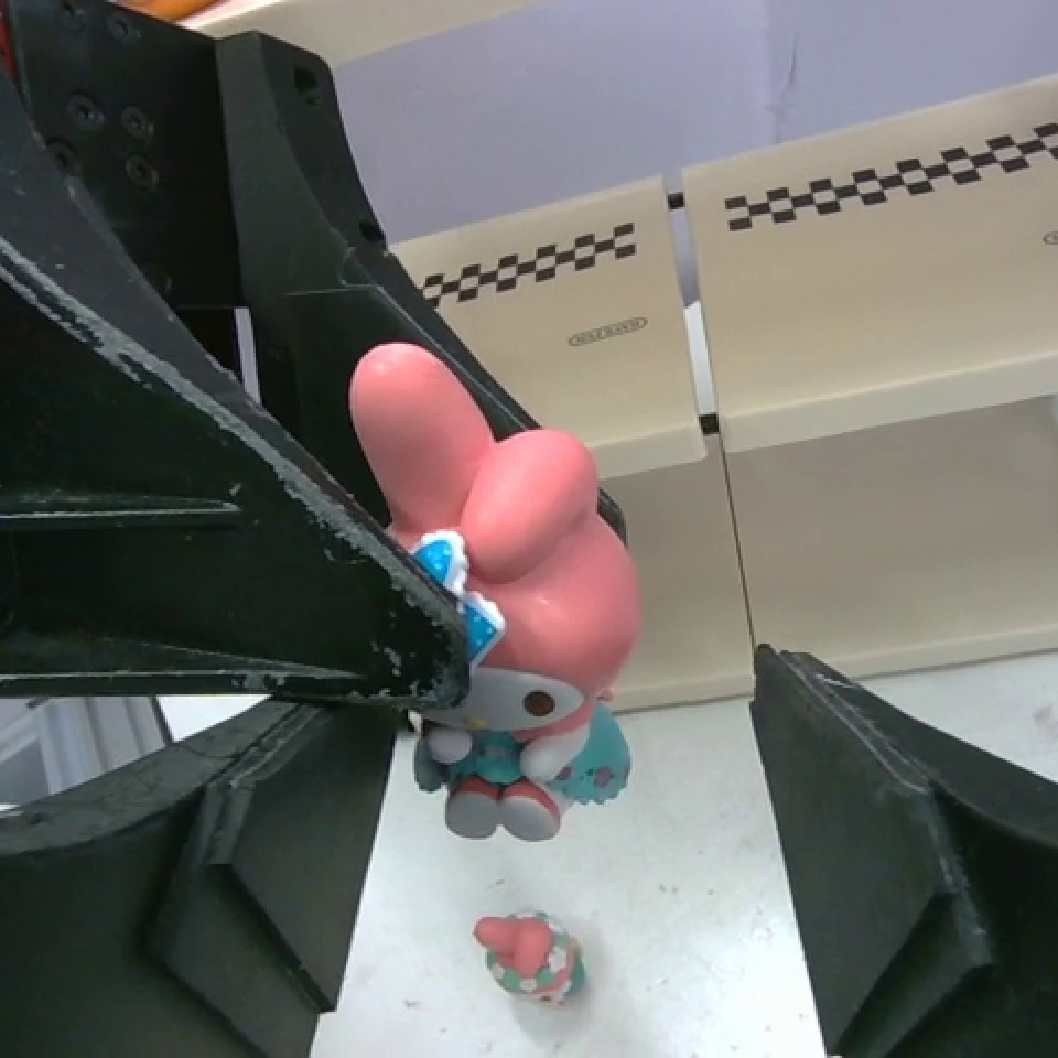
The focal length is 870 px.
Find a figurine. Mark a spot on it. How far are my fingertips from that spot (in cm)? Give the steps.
Where the fingertips would meet: at (562, 635), depth: about 14.9 cm
Figurine: at (532, 957), depth: about 40.8 cm
Forward = object depth - fingertip depth = 40.8 - 14.9 = 25.9 cm
Right of the fingertips: about -1.9 cm
Down from the fingertips: about 18.6 cm
Distance = sqrt(forward^2 + right^2 + down^2) = sqrt(25.9^2 + (-1.9)^2 + 18.6^2) = 31.9 cm
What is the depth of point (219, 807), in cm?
7.9
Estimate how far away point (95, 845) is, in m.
0.062
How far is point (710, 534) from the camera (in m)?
0.599
